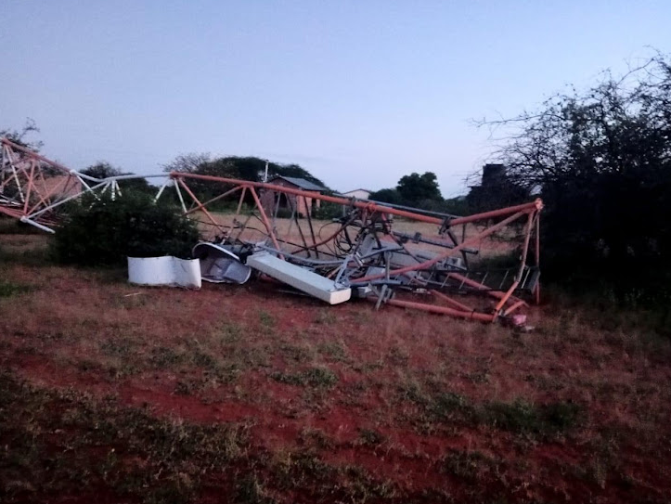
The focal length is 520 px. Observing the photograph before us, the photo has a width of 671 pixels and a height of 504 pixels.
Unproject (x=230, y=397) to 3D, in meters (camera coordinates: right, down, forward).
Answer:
(-0.81, 1.12, 4.02)

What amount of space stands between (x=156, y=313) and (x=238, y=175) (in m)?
37.1

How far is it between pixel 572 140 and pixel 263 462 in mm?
8192

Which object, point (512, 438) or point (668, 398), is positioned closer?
point (512, 438)

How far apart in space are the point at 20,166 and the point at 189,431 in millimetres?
13276

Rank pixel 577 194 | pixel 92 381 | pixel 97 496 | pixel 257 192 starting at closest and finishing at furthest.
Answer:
1. pixel 97 496
2. pixel 92 381
3. pixel 577 194
4. pixel 257 192

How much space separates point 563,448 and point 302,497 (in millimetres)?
1873

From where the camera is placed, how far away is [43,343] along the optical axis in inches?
199

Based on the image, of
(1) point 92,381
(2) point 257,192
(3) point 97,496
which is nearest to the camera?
(3) point 97,496

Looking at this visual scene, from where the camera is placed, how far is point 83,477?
2.86 metres

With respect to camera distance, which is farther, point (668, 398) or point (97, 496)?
point (668, 398)

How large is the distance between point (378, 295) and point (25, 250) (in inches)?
322

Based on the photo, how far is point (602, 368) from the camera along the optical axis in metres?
5.21

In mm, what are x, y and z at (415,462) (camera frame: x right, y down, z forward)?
(496, 1309, 3242)

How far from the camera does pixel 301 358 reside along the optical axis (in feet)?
16.5

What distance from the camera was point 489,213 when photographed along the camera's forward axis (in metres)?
7.27

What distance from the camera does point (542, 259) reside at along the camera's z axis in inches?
372

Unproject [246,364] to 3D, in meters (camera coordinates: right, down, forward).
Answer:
(-0.81, 1.03, 4.77)

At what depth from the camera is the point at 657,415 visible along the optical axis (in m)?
4.10

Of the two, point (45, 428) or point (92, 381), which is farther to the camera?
point (92, 381)

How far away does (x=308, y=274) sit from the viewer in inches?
319

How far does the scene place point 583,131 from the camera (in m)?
8.96

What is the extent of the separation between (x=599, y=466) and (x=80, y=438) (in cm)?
326
